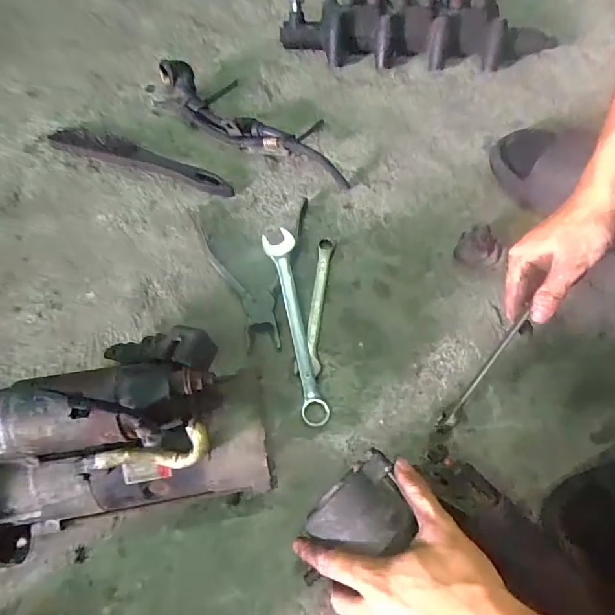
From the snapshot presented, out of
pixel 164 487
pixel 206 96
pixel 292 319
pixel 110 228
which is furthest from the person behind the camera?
pixel 206 96

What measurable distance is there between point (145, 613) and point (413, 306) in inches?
15.44

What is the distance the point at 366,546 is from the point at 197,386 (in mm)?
170

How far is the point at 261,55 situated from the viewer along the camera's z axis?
0.624 meters

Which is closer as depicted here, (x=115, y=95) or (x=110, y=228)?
(x=110, y=228)

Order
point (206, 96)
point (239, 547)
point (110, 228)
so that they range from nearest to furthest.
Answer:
point (239, 547)
point (110, 228)
point (206, 96)

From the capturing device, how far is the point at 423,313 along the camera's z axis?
47.5 centimetres

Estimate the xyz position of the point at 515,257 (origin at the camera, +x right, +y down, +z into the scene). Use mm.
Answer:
(196, -47, 392)

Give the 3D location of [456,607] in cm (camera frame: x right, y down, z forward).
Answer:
(9.0, 18.1, 25.2)

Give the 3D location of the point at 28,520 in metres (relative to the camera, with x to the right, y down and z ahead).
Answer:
(-0.218, 0.166, 0.325)

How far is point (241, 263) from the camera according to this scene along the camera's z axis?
49.0cm

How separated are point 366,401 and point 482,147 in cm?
38.6

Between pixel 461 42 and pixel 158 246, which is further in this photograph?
pixel 461 42

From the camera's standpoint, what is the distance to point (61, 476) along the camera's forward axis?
1.038ft

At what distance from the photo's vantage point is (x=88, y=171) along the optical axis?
54.2 cm

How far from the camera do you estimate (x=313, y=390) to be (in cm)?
43.2

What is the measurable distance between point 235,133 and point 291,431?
37.2 cm

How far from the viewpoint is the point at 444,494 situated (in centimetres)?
35.5

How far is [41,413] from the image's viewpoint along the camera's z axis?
0.283m

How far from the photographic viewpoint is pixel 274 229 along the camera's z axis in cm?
51.7

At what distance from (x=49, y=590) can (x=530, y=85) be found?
2.779ft

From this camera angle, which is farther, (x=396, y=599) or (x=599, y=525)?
(x=599, y=525)

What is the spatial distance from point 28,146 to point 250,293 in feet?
1.235
